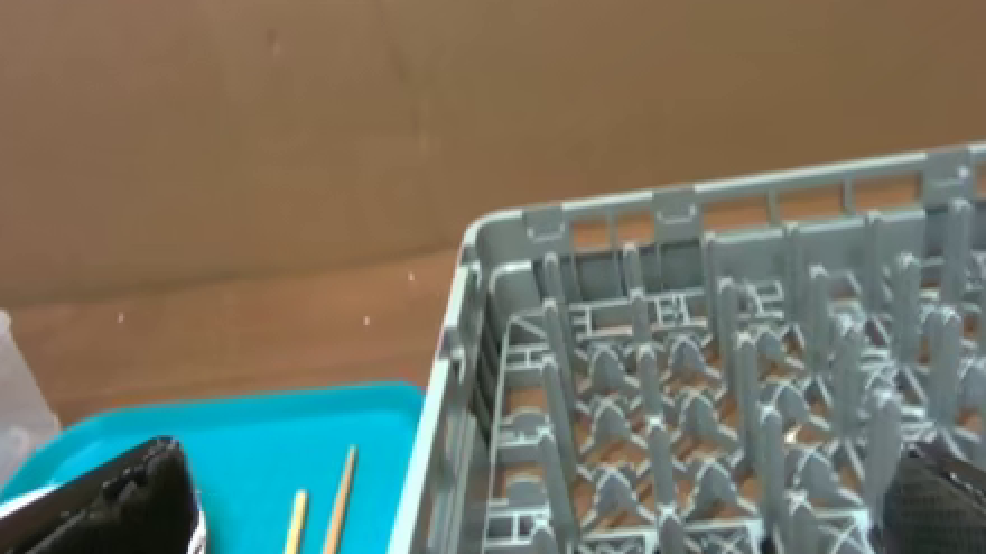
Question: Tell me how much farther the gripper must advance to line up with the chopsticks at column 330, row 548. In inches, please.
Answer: 8.7 inches

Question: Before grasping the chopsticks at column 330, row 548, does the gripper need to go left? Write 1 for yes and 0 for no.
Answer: 1

